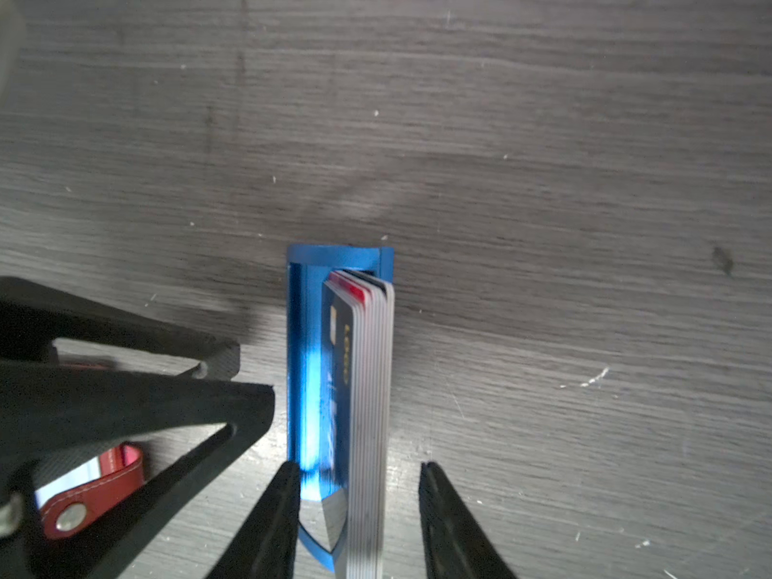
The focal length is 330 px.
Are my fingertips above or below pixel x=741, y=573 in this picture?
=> above
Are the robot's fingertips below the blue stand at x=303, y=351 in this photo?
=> yes
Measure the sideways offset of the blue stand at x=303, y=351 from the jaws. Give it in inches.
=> 1.1in left
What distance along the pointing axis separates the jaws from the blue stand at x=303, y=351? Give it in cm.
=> around 4.3cm
